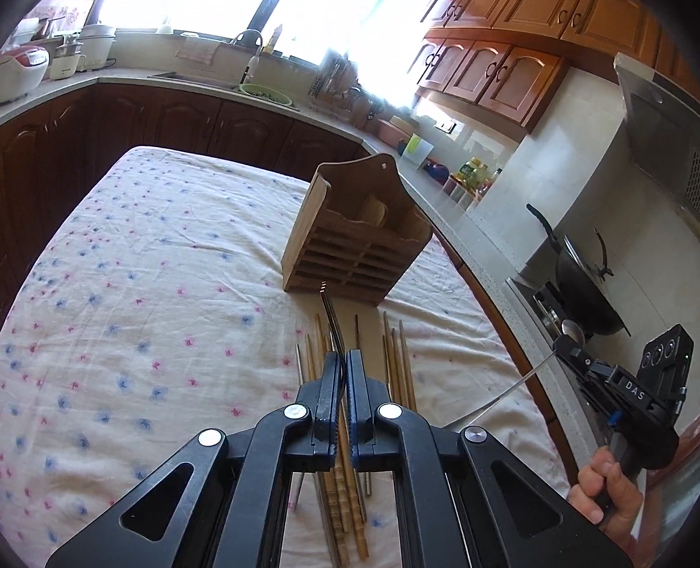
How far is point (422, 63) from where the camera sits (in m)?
1.32

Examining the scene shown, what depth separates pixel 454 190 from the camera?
1.15m

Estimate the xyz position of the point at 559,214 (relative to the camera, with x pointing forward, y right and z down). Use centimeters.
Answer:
(69.7, 69.1, -23.0)

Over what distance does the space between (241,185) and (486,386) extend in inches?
21.47

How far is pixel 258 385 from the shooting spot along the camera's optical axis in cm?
22.2

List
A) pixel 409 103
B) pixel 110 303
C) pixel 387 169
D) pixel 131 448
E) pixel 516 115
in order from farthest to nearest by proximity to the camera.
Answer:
1. pixel 409 103
2. pixel 516 115
3. pixel 387 169
4. pixel 110 303
5. pixel 131 448

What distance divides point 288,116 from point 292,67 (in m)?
0.60

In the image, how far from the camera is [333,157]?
1.30 m

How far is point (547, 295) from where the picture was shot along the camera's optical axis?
0.64 meters

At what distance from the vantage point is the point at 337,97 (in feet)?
4.47

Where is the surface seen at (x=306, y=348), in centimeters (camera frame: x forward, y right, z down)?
(27.9, -4.4, 6.6)

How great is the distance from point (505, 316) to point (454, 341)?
0.21 meters

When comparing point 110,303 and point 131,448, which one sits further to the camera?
point 110,303

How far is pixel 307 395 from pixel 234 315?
0.20m

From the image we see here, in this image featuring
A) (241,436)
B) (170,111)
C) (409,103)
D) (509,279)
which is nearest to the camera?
(241,436)

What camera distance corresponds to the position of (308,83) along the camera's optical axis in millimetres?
1381

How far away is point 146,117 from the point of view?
83.3 cm

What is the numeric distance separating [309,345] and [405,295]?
222 mm

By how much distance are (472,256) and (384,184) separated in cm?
41.6

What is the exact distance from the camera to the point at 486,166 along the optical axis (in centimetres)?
117.2

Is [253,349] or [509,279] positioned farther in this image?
[509,279]

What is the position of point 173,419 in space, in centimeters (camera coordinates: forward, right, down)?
(16.0, -13.3, 10.3)
